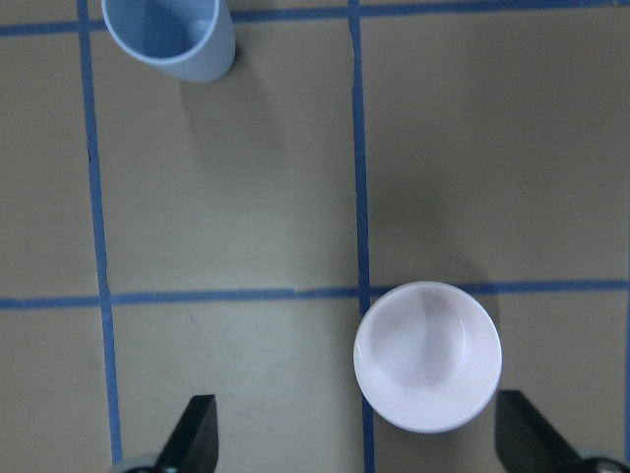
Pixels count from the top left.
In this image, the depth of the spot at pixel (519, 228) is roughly 41 centimetres.
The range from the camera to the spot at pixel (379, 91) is 39 centimetres.
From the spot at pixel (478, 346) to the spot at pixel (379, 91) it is 23 centimetres.
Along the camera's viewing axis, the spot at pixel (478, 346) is 39 centimetres out.
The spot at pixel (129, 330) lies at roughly 43 centimetres from the camera.
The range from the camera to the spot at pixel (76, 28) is 40 centimetres.
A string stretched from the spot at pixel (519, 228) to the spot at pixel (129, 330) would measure 37 centimetres.
